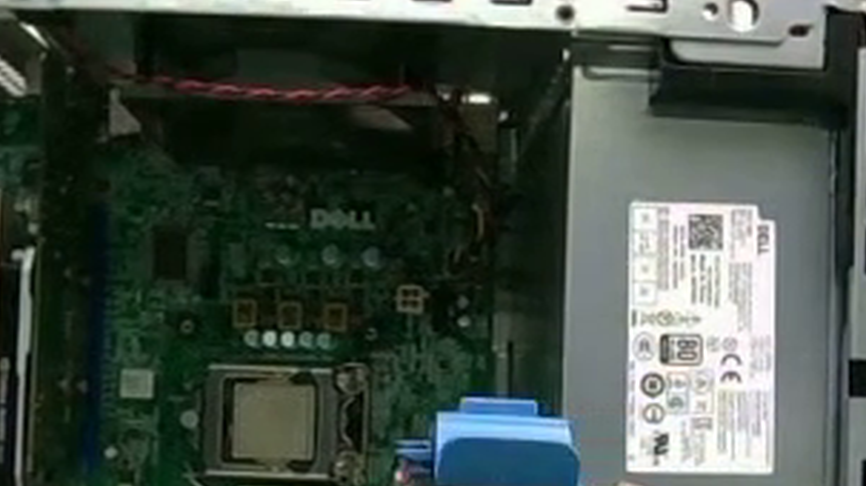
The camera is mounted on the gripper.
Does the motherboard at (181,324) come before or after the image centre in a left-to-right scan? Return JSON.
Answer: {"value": "before"}
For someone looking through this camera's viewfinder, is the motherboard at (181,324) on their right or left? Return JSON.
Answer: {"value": "left"}
